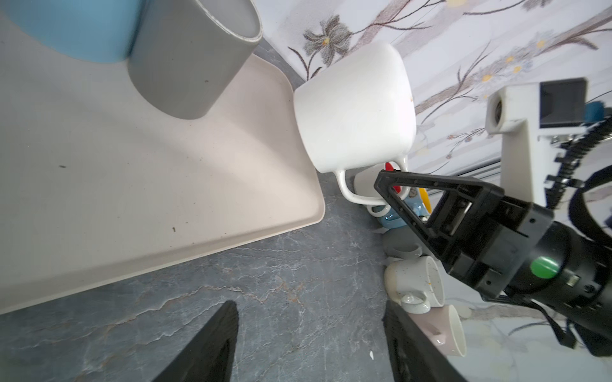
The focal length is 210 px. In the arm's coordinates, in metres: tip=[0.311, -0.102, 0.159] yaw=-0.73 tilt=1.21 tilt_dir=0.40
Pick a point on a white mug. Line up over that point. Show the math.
White mug: at (353, 106)
Where the gripper would land: (176, 320)
Error right in the picture ~ 0.029 m
Error up in the picture ~ 0.137 m
Picture right, in the arm's axes = (cos(yaw), sin(yaw)) = (cos(-0.73), sin(-0.73)) = (0.745, -0.667)
Picture up, in the arm's axes = (-sin(yaw), cos(yaw)) = (0.667, 0.745)
Move = error right * picture right + error up * picture up = 0.029 * (0.745, -0.667) + 0.137 * (0.667, 0.745) = (0.113, 0.083) m
Goal = tip + move = (0.311, -0.102) + (0.113, 0.083) = (0.424, -0.019) m
Length of the move = sqrt(0.113**2 + 0.083**2) = 0.140 m
Lined up before the move (within 0.02 m)? 0.140 >= 0.02, so no
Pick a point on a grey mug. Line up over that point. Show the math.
Grey mug: at (196, 41)
Where the gripper would land: (176, 320)
Error right in the picture ~ -0.074 m (as if seen from straight overhead; perspective puts the point's pixel right of the landing spot)
Error up in the picture ~ 0.173 m
Picture right, in the arm's axes = (cos(yaw), sin(yaw)) = (cos(-0.73), sin(-0.73)) = (0.745, -0.667)
Picture up, in the arm's axes = (-sin(yaw), cos(yaw)) = (0.667, 0.745)
Move = error right * picture right + error up * picture up = -0.074 * (0.745, -0.667) + 0.173 * (0.667, 0.745) = (0.060, 0.178) m
Goal = tip + move = (0.311, -0.102) + (0.060, 0.178) = (0.371, 0.076) m
Length of the move = sqrt(0.060**2 + 0.178**2) = 0.188 m
Lined up before the move (within 0.02 m)? 0.188 >= 0.02, so no
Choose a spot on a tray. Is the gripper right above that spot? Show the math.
Tray: at (132, 190)
Where the gripper would land: (176, 320)
Error right in the picture ~ -0.063 m
Error up in the picture ~ 0.088 m
Picture right, in the arm's axes = (cos(yaw), sin(yaw)) = (cos(-0.73), sin(-0.73)) = (0.745, -0.667)
Picture up, in the arm's axes = (-sin(yaw), cos(yaw)) = (0.667, 0.745)
Move = error right * picture right + error up * picture up = -0.063 * (0.745, -0.667) + 0.088 * (0.667, 0.745) = (0.012, 0.108) m
Goal = tip + move = (0.311, -0.102) + (0.012, 0.108) = (0.323, 0.006) m
Length of the move = sqrt(0.012**2 + 0.108**2) = 0.109 m
Lined up (within 0.02 m)? 0.109 >= 0.02, so no
